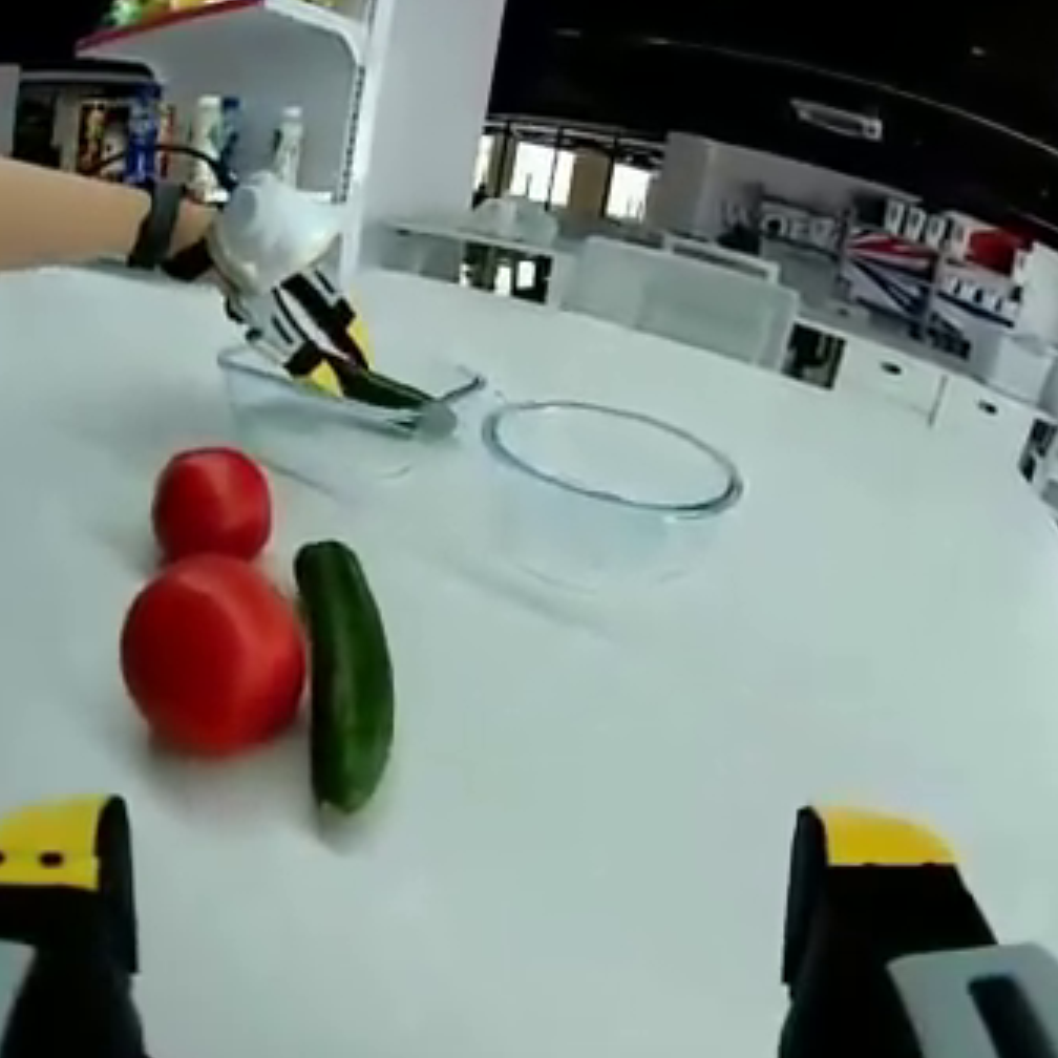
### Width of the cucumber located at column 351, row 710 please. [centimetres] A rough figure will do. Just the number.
3

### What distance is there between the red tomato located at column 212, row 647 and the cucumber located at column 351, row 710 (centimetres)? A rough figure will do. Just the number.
6

